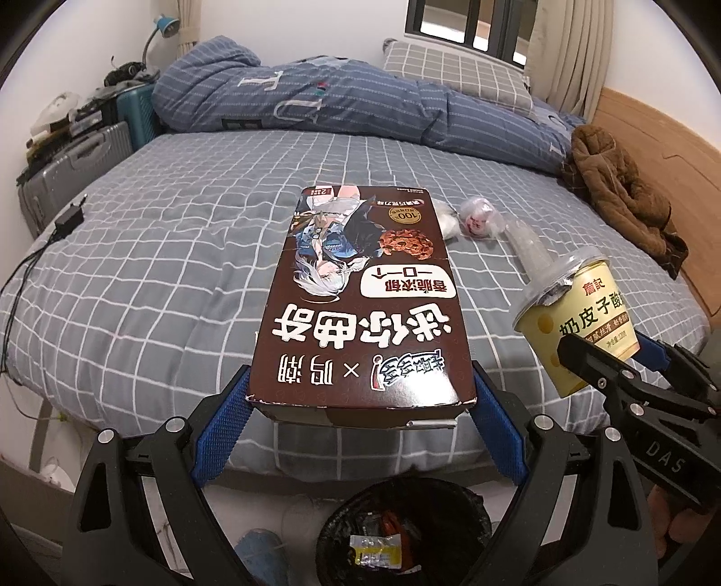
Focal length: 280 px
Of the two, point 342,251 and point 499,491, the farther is point 499,491.
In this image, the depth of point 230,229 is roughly 325 millimeters.
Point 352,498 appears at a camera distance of 343 millimeters.
